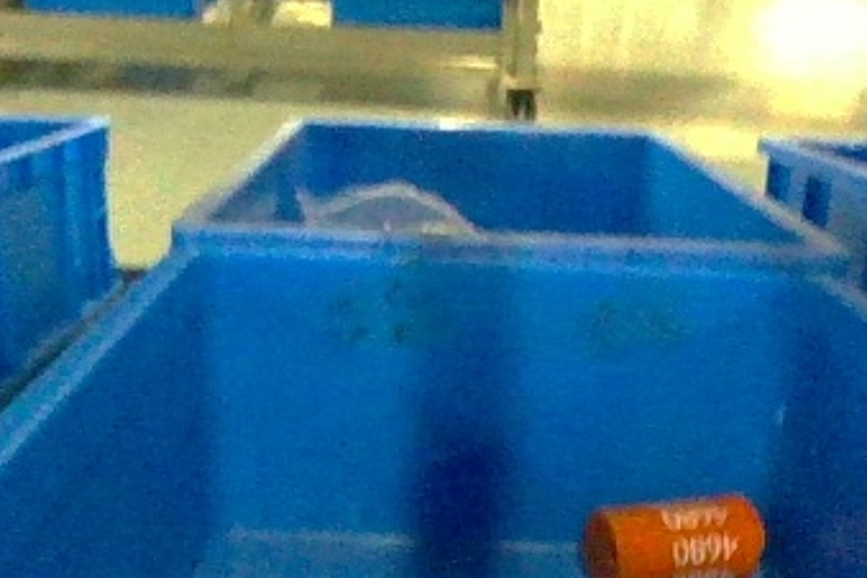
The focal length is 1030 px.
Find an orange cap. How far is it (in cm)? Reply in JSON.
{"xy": [689, 543], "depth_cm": 49.3}
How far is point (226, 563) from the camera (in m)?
0.519
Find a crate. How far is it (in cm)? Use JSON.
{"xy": [6, 190], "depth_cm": 73.4}
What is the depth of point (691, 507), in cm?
50.5
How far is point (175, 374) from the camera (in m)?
0.461
